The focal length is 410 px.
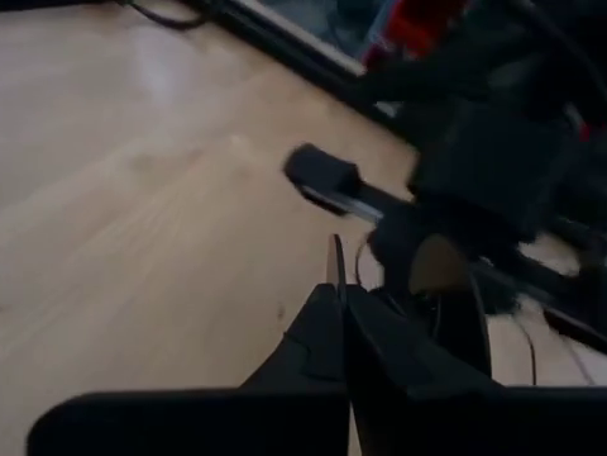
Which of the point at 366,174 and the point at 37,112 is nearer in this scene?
the point at 37,112

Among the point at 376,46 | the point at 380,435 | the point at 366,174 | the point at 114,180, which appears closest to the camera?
the point at 380,435

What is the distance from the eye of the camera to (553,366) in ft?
1.115

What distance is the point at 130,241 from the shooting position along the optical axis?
0.810 ft

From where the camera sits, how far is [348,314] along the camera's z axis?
0.283 feet

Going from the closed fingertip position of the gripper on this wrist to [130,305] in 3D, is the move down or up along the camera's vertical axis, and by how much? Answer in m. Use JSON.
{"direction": "down", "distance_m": 0.022}

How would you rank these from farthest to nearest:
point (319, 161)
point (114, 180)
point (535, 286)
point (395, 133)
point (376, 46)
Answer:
point (376, 46), point (395, 133), point (114, 180), point (319, 161), point (535, 286)

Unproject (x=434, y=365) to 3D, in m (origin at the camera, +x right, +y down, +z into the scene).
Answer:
(0.021, 0.022, 0.064)

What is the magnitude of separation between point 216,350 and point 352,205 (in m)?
0.106

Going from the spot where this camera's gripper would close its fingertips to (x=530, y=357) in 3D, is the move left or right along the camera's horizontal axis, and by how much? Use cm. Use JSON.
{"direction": "right", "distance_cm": 17.7}

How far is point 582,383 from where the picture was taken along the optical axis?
341mm

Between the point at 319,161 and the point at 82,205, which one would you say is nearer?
the point at 319,161

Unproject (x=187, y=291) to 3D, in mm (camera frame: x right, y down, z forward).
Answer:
(-67, 37, 239)

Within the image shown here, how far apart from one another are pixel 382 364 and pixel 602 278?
151mm

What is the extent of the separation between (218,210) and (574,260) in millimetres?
458

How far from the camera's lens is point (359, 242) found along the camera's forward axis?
0.343 m

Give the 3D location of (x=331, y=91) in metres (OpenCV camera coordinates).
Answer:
(0.037, -0.179, 0.538)

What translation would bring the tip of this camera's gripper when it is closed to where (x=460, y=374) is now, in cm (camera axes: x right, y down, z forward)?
(1.2, 0.2, -4.8)

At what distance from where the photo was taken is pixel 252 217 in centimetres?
30.8

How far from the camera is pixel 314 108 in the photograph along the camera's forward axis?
0.490m

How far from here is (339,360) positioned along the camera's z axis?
0.216 ft

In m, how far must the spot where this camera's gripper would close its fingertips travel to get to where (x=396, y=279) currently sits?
0.089

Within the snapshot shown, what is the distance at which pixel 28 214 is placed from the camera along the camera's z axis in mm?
229

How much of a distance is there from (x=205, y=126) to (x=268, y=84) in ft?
0.489

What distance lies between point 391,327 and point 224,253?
0.674ft

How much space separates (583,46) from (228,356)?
21.6 centimetres

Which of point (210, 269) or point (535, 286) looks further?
point (210, 269)
